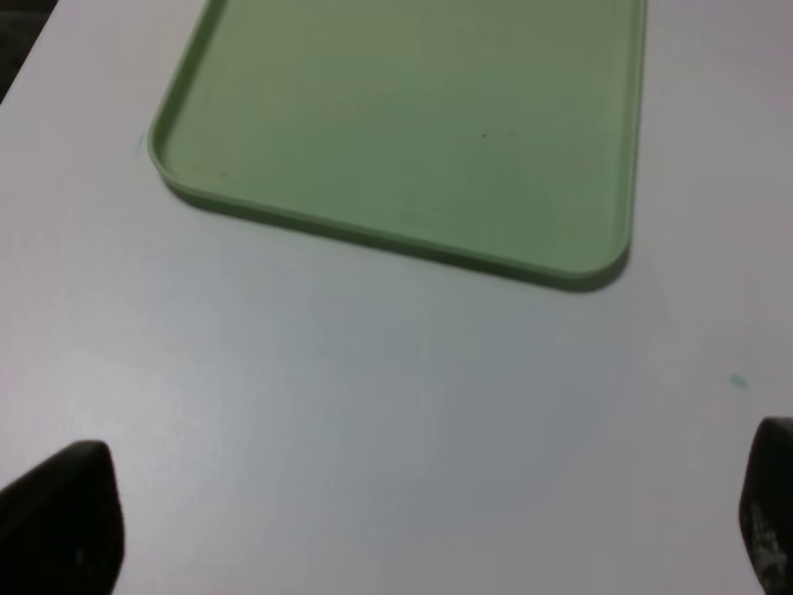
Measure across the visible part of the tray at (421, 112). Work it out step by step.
Physical size ~ 28.2 cm
Opposite edges: (157, 117), (637, 147)
Size in pixels = sqrt((637 - 157)**2 + (147 - 117)**2) = 481 px
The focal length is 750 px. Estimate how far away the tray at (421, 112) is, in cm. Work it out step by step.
Distance from the camera = focal length * physical size / size in pixels = 750 * 28.2 / 481 = 44.0 cm
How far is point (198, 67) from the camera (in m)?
0.454
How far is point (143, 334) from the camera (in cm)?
37.8
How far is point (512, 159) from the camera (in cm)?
44.9
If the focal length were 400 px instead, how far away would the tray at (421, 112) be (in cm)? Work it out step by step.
Distance from the camera = focal length * physical size / size in pixels = 400 * 28.2 / 481 = 23.5 cm
